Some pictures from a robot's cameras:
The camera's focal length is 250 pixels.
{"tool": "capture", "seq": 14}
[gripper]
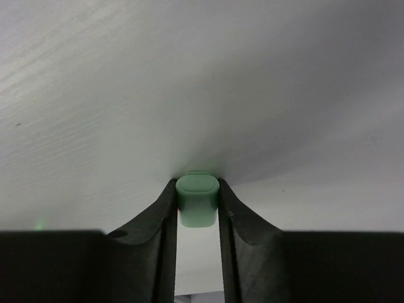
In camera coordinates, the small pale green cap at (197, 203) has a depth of 5.2 inches.
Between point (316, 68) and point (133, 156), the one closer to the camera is point (316, 68).
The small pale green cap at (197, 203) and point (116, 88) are 2.8 inches apart.
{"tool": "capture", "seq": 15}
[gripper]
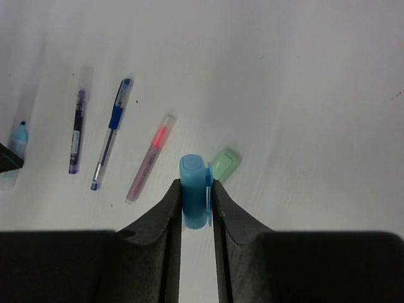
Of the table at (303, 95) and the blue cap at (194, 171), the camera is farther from the table.
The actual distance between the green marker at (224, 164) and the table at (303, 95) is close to 4.4 inches.
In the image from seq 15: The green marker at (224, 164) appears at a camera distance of 10.6 inches.
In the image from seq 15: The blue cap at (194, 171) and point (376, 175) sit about 8.4 inches from each other.
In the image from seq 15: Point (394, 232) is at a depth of 9.6 inches.
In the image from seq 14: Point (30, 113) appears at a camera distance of 4.3 inches.
